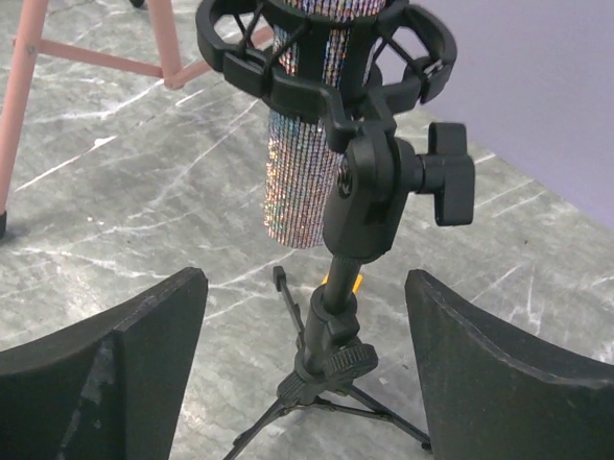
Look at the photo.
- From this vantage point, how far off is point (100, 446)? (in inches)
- The estimated depth of point (100, 446) from the camera is 3.3 in.
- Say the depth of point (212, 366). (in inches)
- Point (212, 366) has a depth from the camera of 12.9 in.
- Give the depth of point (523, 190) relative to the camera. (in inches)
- The camera sees point (523, 190) at a depth of 17.6 in.
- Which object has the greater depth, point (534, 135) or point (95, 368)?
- Of point (534, 135) and point (95, 368), the camera is farther from point (534, 135).
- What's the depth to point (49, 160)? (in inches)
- The estimated depth of point (49, 160) from the camera is 16.6 in.
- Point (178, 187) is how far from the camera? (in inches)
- The distance between the lens and point (178, 187) is 16.3 in.
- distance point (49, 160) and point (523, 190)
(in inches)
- Between point (49, 160) and point (523, 190), the distance is 18.0 in.
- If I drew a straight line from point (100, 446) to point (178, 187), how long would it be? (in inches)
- The distance separating point (100, 446) and point (178, 187) is roughly 13.8 in.
